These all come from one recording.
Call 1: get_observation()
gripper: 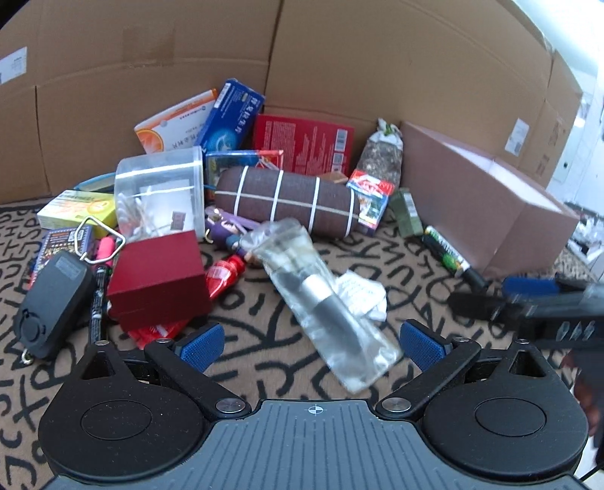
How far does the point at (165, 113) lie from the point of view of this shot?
about 29 cm
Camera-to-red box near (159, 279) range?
about 16 cm
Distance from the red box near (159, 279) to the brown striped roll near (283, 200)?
about 16 cm
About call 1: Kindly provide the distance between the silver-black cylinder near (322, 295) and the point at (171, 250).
about 12 cm
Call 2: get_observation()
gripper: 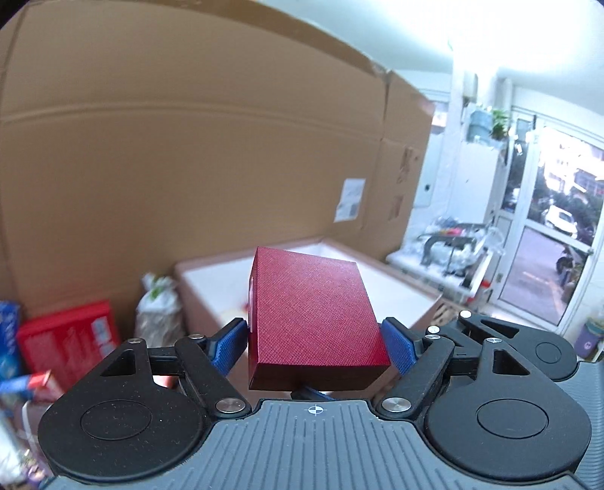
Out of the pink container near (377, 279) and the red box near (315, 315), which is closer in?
the red box
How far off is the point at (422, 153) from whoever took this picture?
about 80 cm
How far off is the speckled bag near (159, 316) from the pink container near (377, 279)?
about 35 cm
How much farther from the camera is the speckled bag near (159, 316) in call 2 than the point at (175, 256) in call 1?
12 cm
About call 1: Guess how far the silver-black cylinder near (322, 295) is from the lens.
about 21 cm
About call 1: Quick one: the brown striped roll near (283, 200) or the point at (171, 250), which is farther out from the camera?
the brown striped roll near (283, 200)
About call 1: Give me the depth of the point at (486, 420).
about 5 cm
